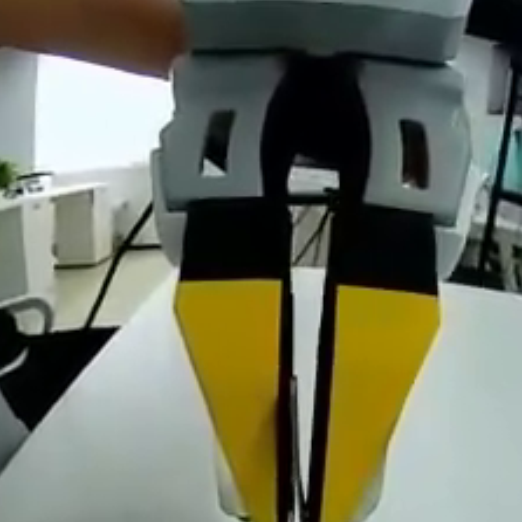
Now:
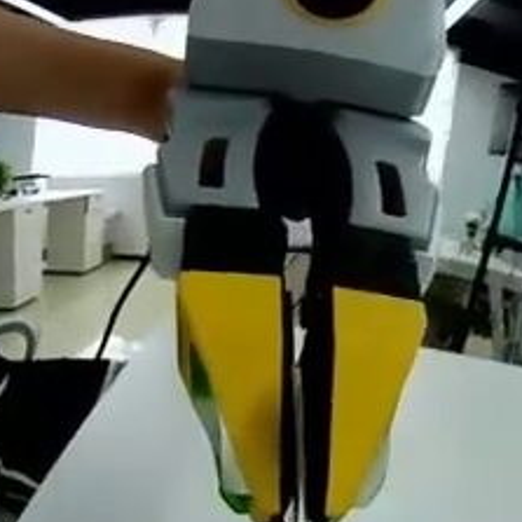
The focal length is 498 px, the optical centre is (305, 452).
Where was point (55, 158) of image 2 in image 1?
[56, 156]
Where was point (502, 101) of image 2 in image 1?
[496, 61]
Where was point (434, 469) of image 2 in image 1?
[451, 368]
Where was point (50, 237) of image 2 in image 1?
[59, 232]
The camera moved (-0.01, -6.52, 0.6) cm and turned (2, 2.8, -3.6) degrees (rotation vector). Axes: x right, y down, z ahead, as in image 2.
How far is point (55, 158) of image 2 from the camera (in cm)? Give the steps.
Same point in image 1: (56, 156)
Lens distortion: too large to triangulate
Estimated depth ≈ 364.8 cm
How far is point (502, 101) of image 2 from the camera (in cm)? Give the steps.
Same point in image 1: (496, 61)
Lens distortion: too large to triangulate
Estimated depth ≈ 153.6 cm
